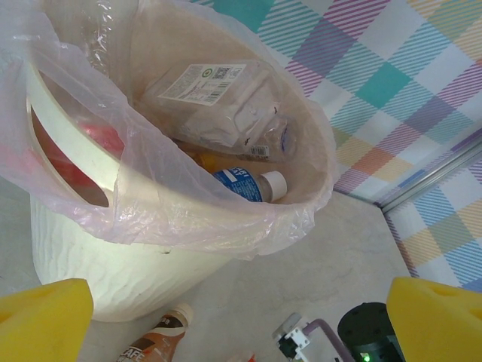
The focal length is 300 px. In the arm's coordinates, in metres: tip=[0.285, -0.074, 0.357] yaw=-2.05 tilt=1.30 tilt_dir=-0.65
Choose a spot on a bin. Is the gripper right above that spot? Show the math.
Bin: at (113, 256)
Where the gripper would land: below the image
Error right in the image ≈ -0.026 m
Error up in the image ≈ 0.082 m
Image right, in the arm's axes = (cos(yaw), sin(yaw)) = (cos(-2.05), sin(-2.05)) = (-0.461, -0.887)
Image up, in the arm's axes = (-sin(yaw), cos(yaw)) = (0.887, -0.461)
Move = error right · image right + error up · image up = -0.026 · (-0.461, -0.887) + 0.082 · (0.887, -0.461) = (0.085, -0.015) m
Goal = tip + move = (0.285, -0.074) + (0.085, -0.015) = (0.370, -0.089) m
Distance to move = √(0.085² + (-0.015)²) = 0.086 m
Lined up (within 0.02 m)? 0.086 ≥ 0.02, so no
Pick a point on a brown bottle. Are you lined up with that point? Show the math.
Brown bottle: at (154, 339)
Where the gripper would land: below the image
Error right in the image ≈ 0.061 m
Error up in the image ≈ 0.077 m
Image right, in the arm's axes = (cos(yaw), sin(yaw)) = (cos(-2.05), sin(-2.05)) = (-0.461, -0.887)
Image up, in the arm's axes = (-sin(yaw), cos(yaw)) = (0.887, -0.461)
Move = error right · image right + error up · image up = 0.061 · (-0.461, -0.887) + 0.077 · (0.887, -0.461) = (0.040, -0.090) m
Goal = tip + move = (0.285, -0.074) + (0.040, -0.090) = (0.325, -0.164) m
Distance to move = √(0.040² + (-0.090)²) = 0.098 m
Lined up (within 0.02 m)? 0.098 ≥ 0.02, so no
